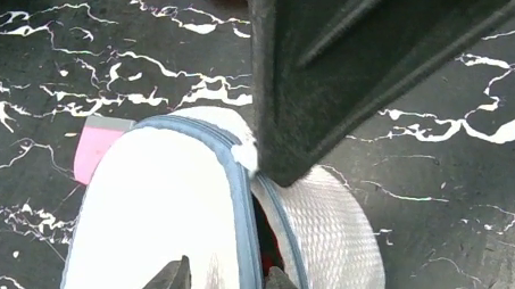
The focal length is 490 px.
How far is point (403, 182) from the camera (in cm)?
31.3
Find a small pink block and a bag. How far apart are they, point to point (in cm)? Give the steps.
Small pink block: at (97, 138), depth ≈ 35.6 cm
Bag: at (177, 199), depth ≈ 16.6 cm
Offset across the image ≈ 9.4 cm
Depth offset = 35.6 − 16.6 = 19.0 cm
Straight-line distance = √(offset across the image² + depth offset²) = √(9.4² + 19.0²) = 21.2 cm
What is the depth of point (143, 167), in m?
0.19
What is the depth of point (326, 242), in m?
0.17
